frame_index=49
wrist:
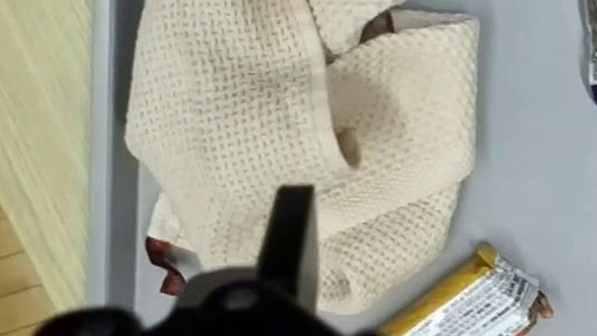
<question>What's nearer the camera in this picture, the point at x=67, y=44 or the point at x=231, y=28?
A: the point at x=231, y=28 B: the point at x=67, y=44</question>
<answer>A</answer>
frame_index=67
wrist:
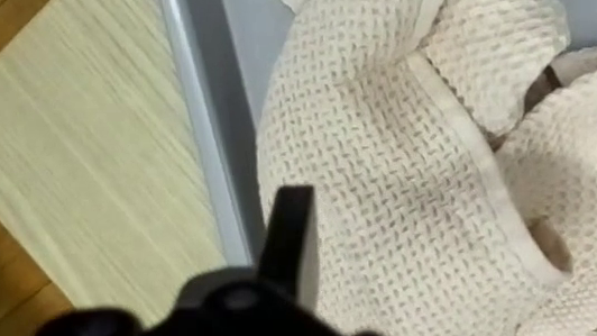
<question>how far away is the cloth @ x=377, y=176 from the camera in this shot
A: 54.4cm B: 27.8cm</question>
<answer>B</answer>
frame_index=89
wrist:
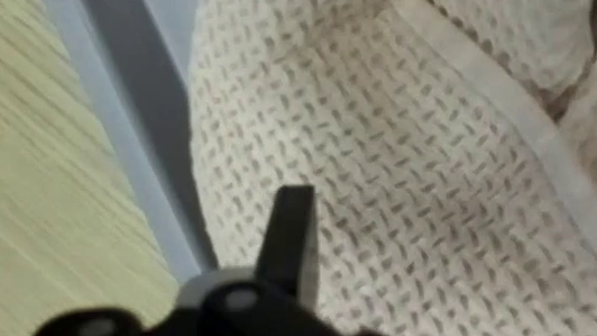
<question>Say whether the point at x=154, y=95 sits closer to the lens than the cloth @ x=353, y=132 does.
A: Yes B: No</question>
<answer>B</answer>
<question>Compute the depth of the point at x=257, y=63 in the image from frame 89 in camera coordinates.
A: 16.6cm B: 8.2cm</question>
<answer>A</answer>
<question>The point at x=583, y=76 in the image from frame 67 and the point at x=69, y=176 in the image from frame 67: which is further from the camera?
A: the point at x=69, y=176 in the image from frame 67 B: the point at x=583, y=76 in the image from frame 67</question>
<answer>A</answer>
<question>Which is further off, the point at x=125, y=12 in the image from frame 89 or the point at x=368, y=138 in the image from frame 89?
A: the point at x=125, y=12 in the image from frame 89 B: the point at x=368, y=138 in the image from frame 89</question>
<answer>A</answer>
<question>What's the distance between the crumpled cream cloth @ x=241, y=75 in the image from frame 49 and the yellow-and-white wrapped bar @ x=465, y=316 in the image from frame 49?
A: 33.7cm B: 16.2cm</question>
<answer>B</answer>
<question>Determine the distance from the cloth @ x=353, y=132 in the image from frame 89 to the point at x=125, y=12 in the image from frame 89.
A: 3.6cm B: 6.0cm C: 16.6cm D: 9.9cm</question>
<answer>D</answer>
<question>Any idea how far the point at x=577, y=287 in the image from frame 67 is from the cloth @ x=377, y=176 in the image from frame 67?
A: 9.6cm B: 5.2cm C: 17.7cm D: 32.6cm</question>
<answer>A</answer>
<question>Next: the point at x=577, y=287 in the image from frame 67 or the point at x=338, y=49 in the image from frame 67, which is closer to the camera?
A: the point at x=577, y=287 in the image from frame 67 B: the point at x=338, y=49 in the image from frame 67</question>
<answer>B</answer>
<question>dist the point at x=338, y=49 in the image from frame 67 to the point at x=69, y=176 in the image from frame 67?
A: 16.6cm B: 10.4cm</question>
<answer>A</answer>
